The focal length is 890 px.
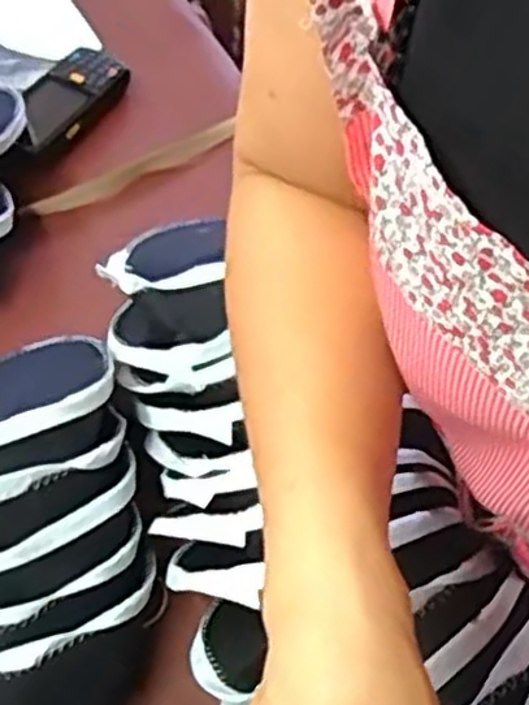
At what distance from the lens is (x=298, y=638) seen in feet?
0.971

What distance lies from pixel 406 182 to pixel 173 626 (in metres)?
0.406

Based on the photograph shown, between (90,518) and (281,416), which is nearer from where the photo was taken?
(281,416)

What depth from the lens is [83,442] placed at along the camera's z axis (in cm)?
57.6

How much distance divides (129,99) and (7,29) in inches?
6.95

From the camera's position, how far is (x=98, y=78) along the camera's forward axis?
0.890 metres

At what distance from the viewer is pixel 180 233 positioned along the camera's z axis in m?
0.767

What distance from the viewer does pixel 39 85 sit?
35.05 inches

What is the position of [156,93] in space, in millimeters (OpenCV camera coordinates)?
(-103, -244, 923)

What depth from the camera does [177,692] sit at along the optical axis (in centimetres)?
56.1

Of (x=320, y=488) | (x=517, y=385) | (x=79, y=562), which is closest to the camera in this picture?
(x=517, y=385)

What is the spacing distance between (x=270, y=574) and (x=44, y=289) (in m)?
0.514

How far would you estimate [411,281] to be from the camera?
297 millimetres

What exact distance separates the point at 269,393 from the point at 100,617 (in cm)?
24.1

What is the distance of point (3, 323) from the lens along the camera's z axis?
0.765 m

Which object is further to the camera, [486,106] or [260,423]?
[260,423]

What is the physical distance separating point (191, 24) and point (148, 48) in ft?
0.159

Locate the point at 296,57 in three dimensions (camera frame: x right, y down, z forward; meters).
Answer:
(0.012, -0.105, 0.349)

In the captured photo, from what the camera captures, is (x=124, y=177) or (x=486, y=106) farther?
(x=124, y=177)

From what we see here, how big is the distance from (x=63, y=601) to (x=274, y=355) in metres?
0.243

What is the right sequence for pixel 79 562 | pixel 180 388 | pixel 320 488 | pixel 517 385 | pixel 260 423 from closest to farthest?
1. pixel 517 385
2. pixel 320 488
3. pixel 260 423
4. pixel 79 562
5. pixel 180 388

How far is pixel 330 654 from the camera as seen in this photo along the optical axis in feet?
0.941

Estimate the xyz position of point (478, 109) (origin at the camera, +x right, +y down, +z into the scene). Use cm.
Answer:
(5.7, -6.3, 24.9)
